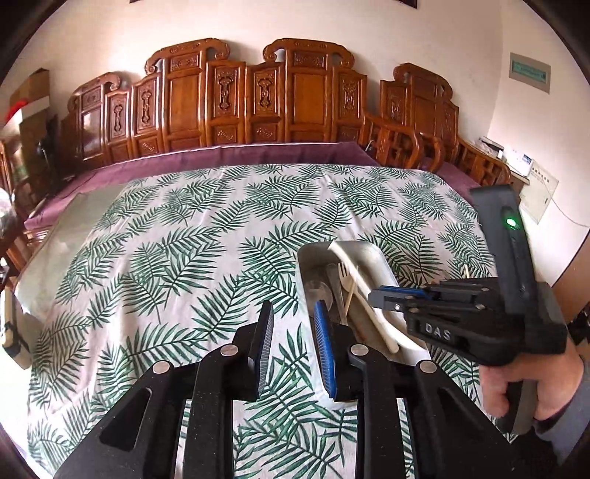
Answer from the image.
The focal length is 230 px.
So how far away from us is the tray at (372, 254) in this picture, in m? approximately 0.315 m
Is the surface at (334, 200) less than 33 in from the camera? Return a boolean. true
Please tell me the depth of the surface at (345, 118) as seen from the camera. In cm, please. approximately 113.1 cm
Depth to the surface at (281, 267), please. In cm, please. approximately 34.4 cm
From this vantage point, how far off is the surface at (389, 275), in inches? approximately 11.0 in
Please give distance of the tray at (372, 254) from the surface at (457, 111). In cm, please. approximately 170.7 cm
